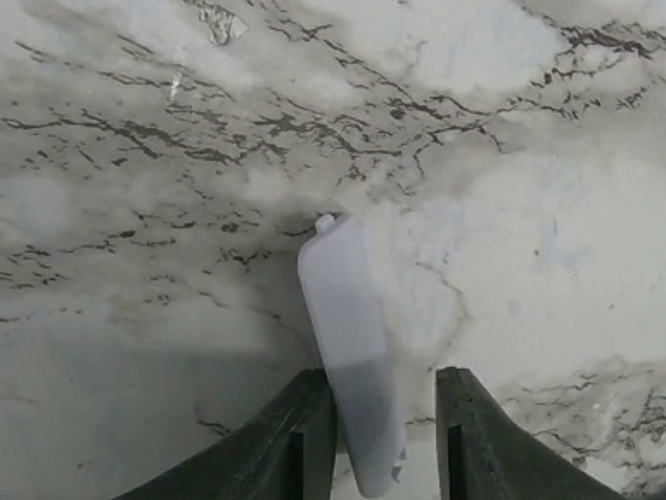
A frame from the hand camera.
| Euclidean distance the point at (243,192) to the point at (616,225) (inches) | 4.4 |
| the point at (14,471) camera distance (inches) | 5.1 |
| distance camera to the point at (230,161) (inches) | 5.4 |
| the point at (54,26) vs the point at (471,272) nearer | point at (54,26) |
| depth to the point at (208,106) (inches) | 5.3 |
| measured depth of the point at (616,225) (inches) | 7.5 |
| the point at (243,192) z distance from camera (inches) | 5.5 |
